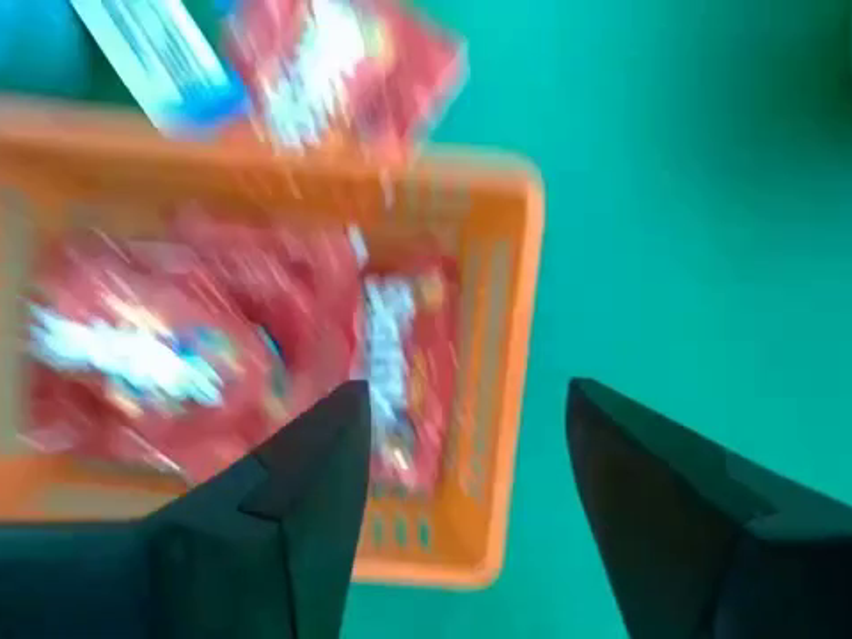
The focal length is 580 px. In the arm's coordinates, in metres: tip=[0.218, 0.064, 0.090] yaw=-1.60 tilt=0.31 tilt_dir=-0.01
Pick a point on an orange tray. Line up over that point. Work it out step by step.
Orange tray: pixel (48, 167)
Spot straight below the gripper: (444, 367)
Error right in the picture ~ -0.109 m
Error up in the picture ~ 0.057 m
Picture right, in the arm's axes = (cos(yaw), sin(yaw)) = (cos(-1.60), sin(-1.60)) = (-0.029, -1.000)
Picture up, in the arm's axes = (-sin(yaw), cos(yaw)) = (1.000, -0.029)
Move = error right * picture right + error up * picture up = -0.109 * (-0.029, -1.000) + 0.057 * (1.000, -0.029) = (0.060, 0.107) m
New position = tip + move = (0.218, 0.064) + (0.060, 0.107) = (0.278, 0.171) m
Length of the move = sqrt(0.060**2 + 0.107**2) = 0.123 m
Lined up before moving (within 0.02 m)? 0.123 >= 0.02, so no
